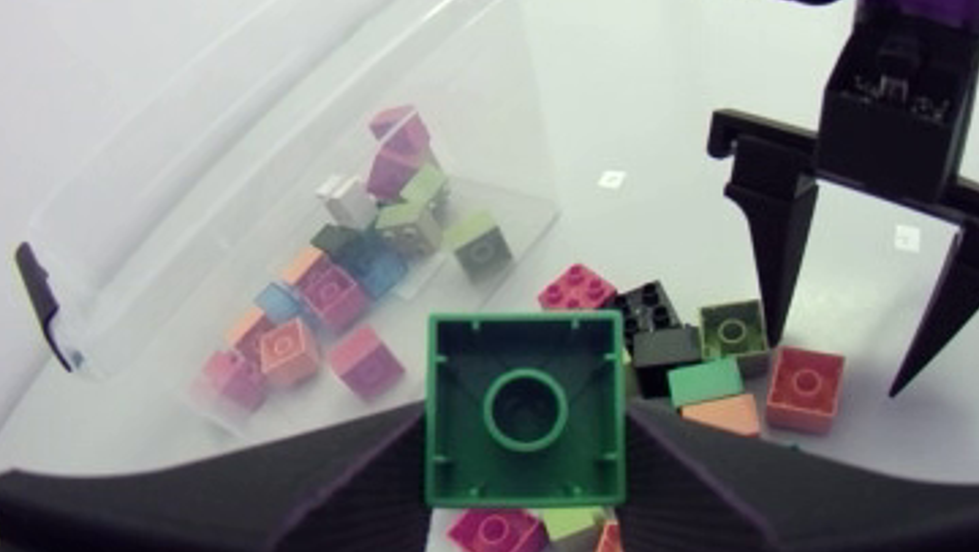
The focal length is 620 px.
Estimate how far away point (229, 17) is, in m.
0.614
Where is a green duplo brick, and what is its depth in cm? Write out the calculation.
Pixel: (528, 406)
Edges: (524, 314), (524, 507)
Span in pixels = 507 - 314 = 193 px
Real span ≈ 3.1 cm
Distance = focal length × real span / span in pixels = 620 × 3.1 / 193 = 10.0 cm
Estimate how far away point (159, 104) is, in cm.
32.0
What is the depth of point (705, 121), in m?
0.421
